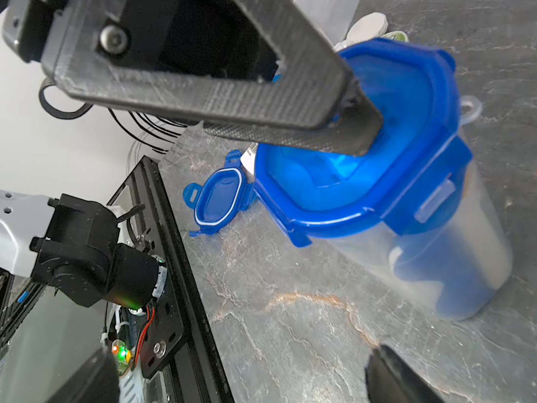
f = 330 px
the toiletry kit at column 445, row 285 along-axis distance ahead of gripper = 6.0 cm
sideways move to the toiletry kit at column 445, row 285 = right by 9.7 cm
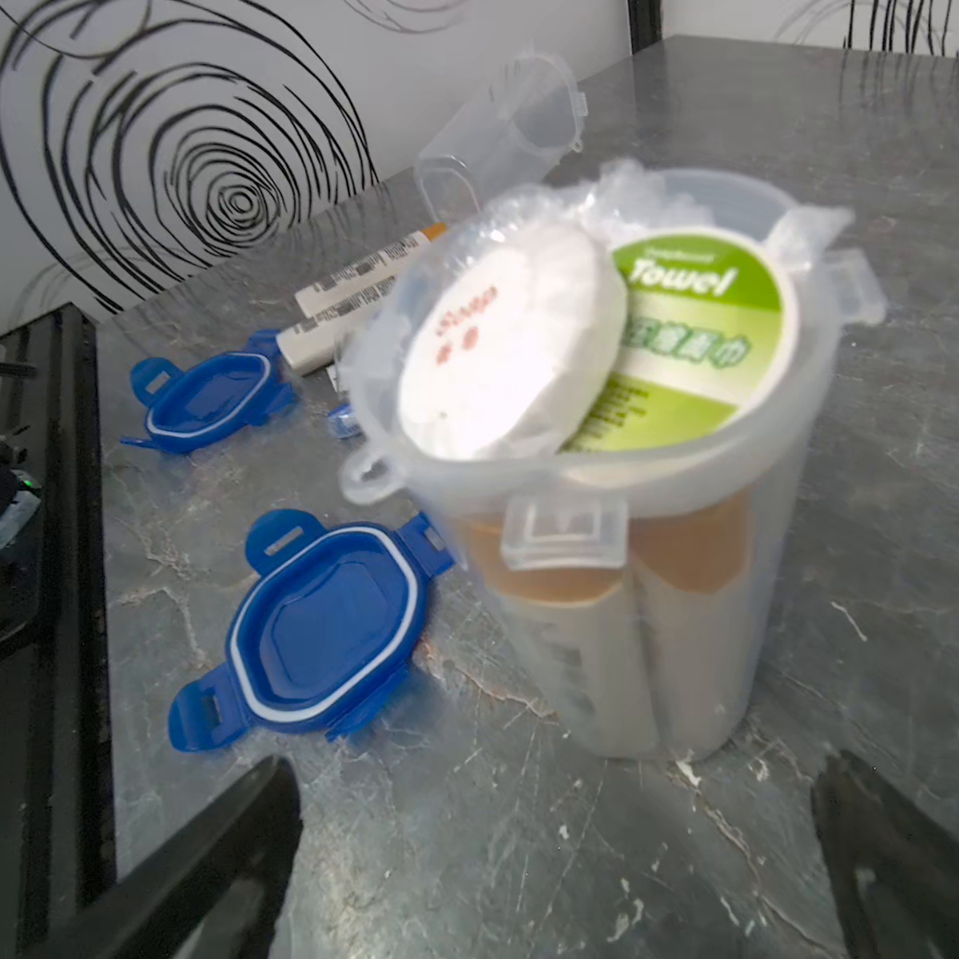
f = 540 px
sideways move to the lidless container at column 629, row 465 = right by 0.8 cm
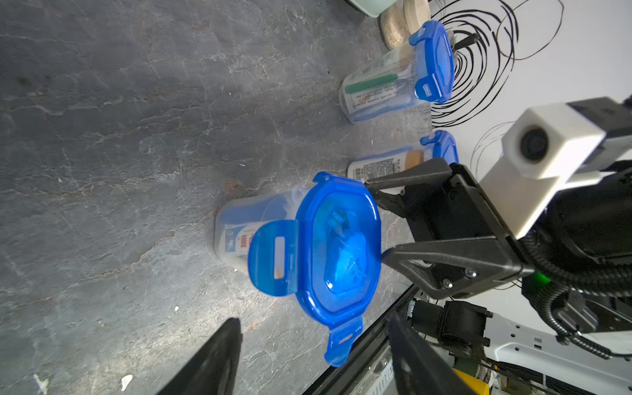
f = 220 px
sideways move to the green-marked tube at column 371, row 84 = right by 8.3 cm
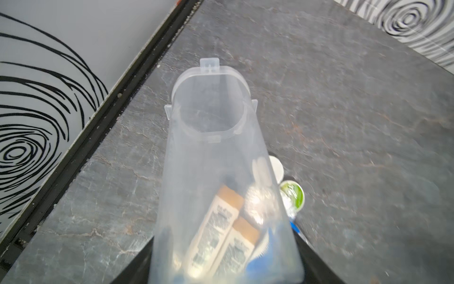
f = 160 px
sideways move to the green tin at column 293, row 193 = right by 10.7 cm
